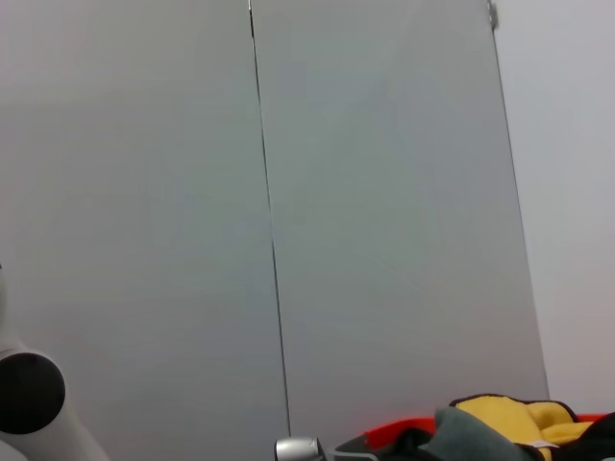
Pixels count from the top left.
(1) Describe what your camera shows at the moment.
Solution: Most of the view is filled by smooth, pale grey panels with a thin dark seam between them, next to a whiter surface on the right. Along the bottom right there are bunched-up fabric-like items in yellow, grey and black, with something red around them. A white rounded part with a black circular face shows at the lower left, and a small shiny silvery object sits at the bottom edge.
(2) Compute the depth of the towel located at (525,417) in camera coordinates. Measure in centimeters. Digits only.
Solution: 62.8
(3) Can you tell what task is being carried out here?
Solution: No clear task is visible, though the bunched fabric-like items at the bottom right might be something to be handled.
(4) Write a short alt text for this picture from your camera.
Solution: Pale grey panels rise above a colourful heap of fabric-like items, with a white part bearing a black disc at the lower left.
